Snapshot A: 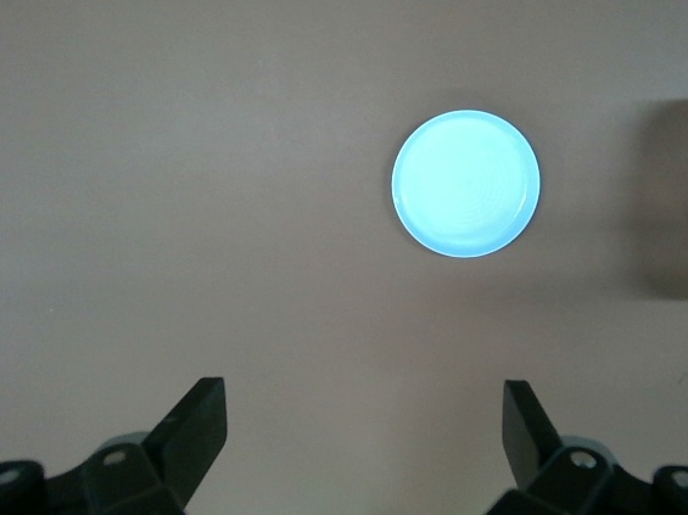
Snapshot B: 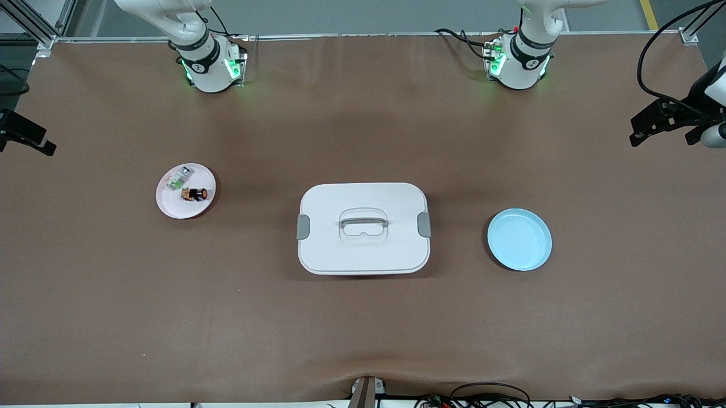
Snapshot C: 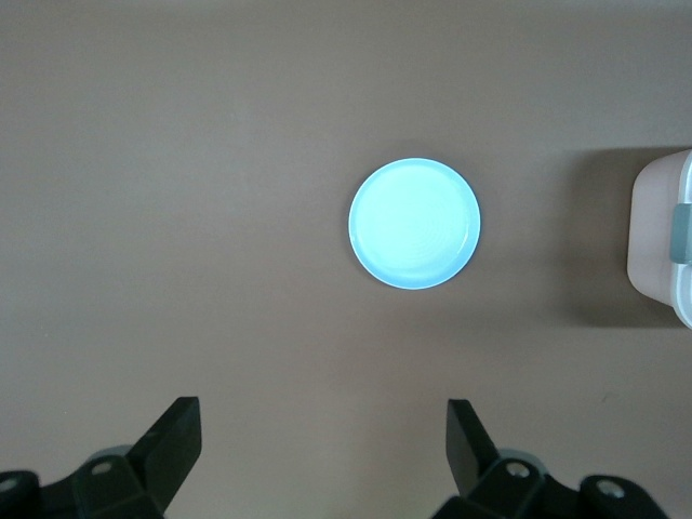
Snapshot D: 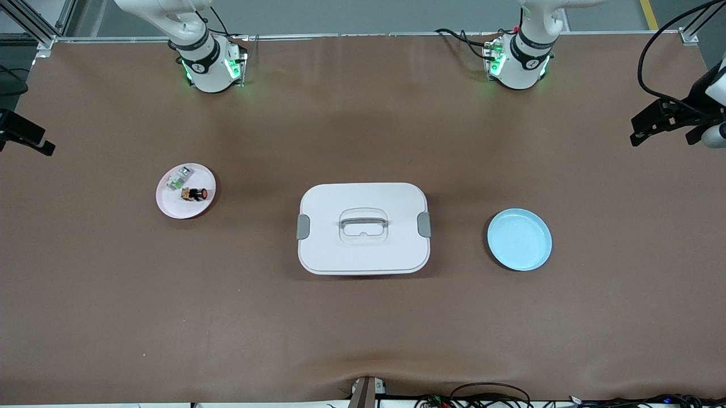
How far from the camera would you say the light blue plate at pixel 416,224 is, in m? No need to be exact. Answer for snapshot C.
~0.61 meters
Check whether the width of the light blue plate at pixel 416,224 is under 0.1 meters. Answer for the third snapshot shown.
no
